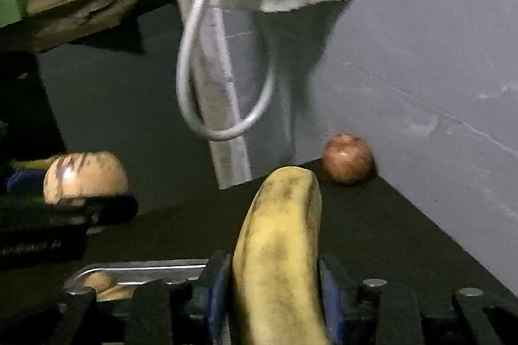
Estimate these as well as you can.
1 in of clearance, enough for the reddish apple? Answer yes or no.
no

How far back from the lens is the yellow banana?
approx. 4.7 in

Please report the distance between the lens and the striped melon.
approx. 9.8 in

